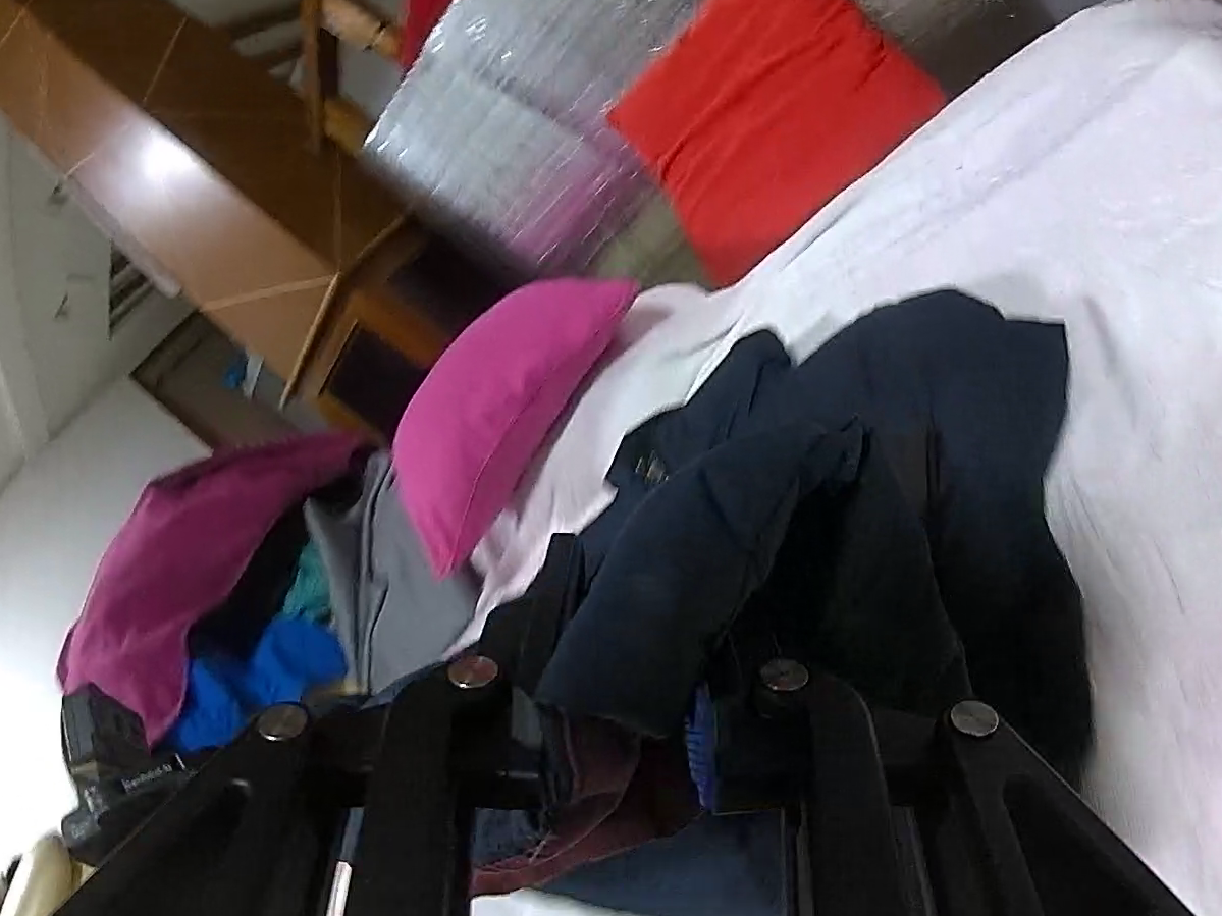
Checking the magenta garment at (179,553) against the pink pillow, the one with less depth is the pink pillow.
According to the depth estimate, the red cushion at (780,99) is 0.70 m from the camera.
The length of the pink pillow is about 0.34 m.
